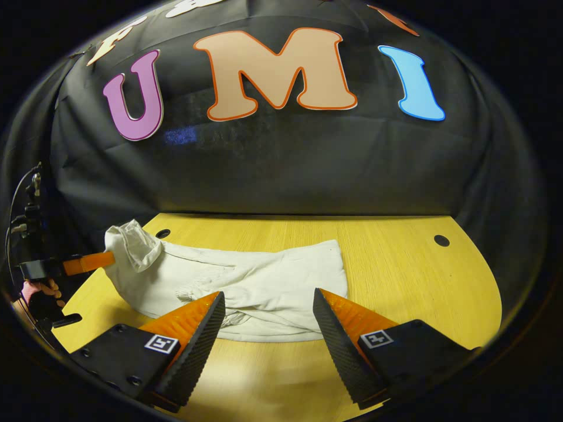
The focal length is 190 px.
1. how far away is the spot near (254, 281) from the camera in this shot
33.5 centimeters
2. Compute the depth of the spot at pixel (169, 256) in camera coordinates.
41.6 centimeters
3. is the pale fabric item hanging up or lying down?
mostly lying down
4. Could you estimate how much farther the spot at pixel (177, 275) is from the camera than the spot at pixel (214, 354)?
15.7 centimeters
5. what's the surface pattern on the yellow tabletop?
wood grain
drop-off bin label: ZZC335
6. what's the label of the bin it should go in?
It should go in the bin labelled ZZC335.
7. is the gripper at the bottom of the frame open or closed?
The gripper is open.
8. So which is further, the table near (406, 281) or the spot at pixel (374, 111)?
the spot at pixel (374, 111)
